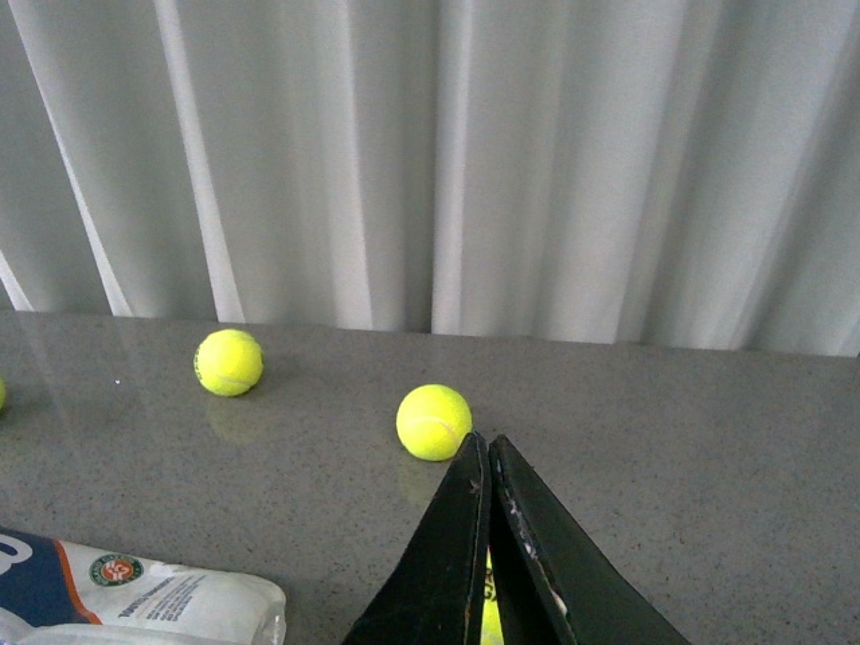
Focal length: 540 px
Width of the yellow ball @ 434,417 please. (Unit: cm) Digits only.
6.5
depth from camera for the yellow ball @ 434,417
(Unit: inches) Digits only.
18.0
